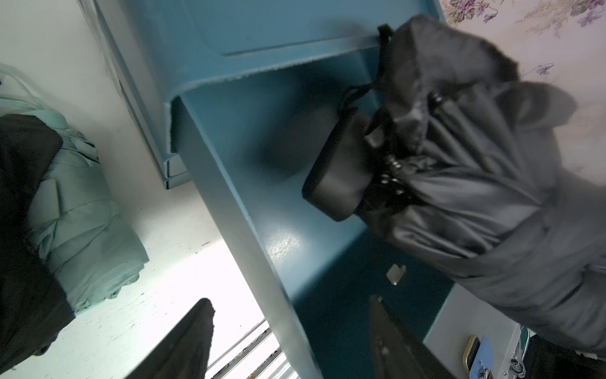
the mint-green folded umbrella at pixel (x=79, y=211) observed depth (mm): 171
depth reading for point (x=187, y=308) (mm): 249
viewer distance to point (x=263, y=122) (mm): 134
depth separation point (x=189, y=86) to point (x=38, y=24) (mm): 138
